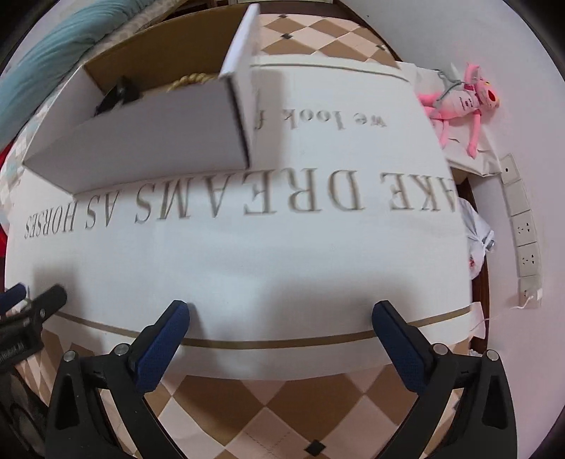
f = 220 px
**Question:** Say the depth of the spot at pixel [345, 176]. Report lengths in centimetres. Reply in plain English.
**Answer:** About 13.0 centimetres.

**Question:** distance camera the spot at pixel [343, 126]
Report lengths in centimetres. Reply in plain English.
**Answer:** I'd estimate 13.9 centimetres.

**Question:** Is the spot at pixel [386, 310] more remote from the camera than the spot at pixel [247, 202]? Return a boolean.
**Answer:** false

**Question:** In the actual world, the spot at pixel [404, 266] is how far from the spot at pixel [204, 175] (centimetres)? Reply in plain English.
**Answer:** Straight line: 13.8 centimetres.

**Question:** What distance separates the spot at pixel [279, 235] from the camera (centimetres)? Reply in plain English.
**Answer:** About 12.2 centimetres.

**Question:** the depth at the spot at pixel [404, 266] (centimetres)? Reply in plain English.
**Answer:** Somewhere near 11.8 centimetres.

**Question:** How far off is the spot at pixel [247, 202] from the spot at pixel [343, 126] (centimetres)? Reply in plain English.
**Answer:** I'd say 9.0 centimetres.

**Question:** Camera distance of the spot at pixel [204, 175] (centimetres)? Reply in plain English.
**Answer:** Approximately 12.9 centimetres.

